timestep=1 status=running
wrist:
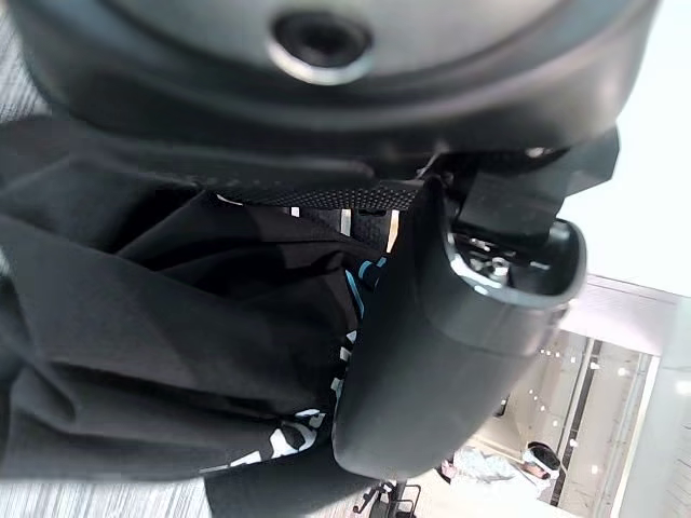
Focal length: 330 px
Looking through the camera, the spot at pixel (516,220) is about 64 millimetres away.
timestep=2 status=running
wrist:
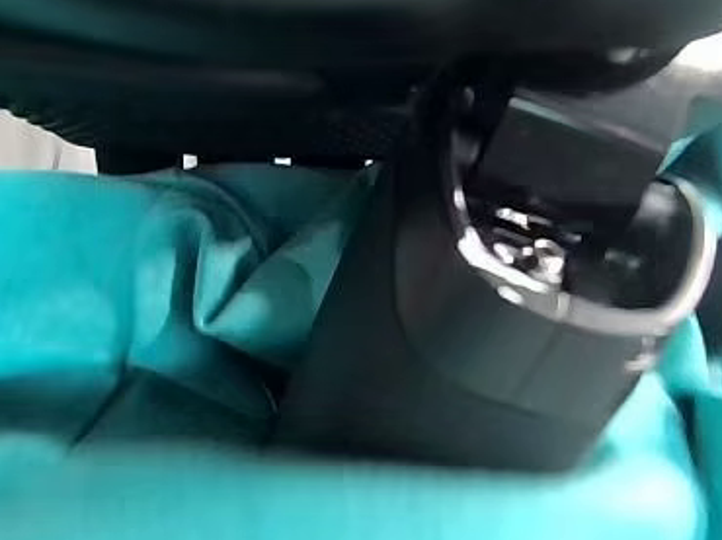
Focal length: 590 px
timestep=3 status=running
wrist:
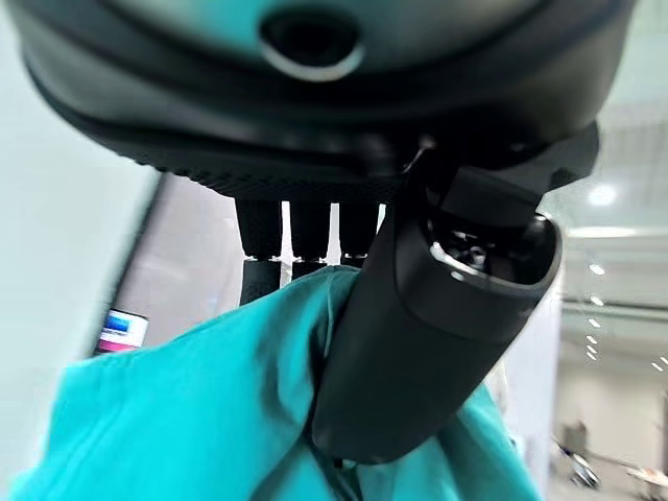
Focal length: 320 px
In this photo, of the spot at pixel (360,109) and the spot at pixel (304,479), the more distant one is the spot at pixel (304,479).
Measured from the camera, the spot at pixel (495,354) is 65 millimetres away.
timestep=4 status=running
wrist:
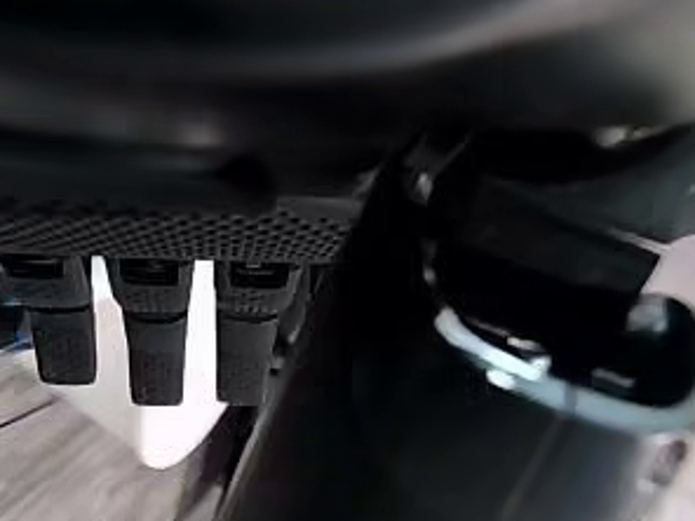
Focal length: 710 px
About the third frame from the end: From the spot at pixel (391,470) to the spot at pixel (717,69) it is 58 millimetres.
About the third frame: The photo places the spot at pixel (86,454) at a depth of 82 millimetres.
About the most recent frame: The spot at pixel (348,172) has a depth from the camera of 66 millimetres.
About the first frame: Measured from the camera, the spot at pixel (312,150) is 60 millimetres away.
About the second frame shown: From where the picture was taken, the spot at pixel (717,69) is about 64 millimetres away.
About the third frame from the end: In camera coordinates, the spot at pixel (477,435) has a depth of 72 millimetres.
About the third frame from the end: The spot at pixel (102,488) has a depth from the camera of 73 millimetres.
